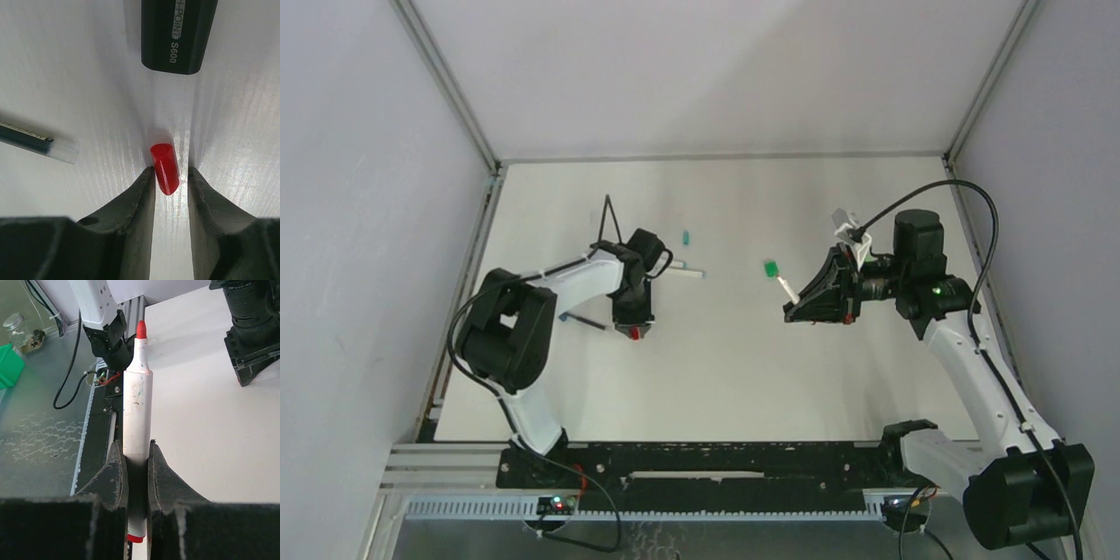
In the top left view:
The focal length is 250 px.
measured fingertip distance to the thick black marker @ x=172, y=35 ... 8.3 cm
